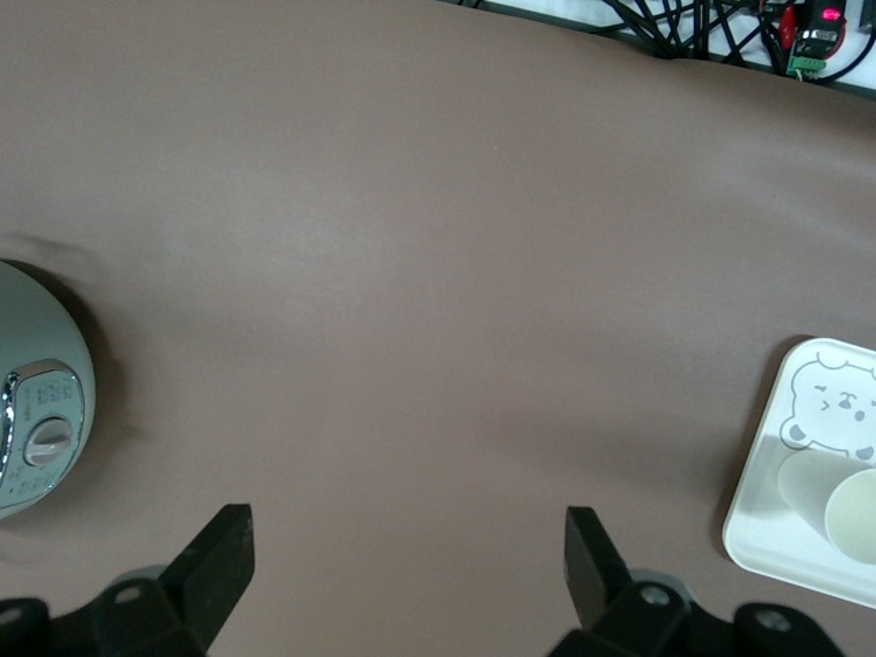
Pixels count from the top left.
**Question:** If I wanted my jaws lined up with the white cup, how far would I slide sideways?
**Answer:** My estimate is 12.2 inches right.

**Question:** how far is the white cup in front of gripper along the direction its pointing
**Answer:** About 9.3 inches, forward only.

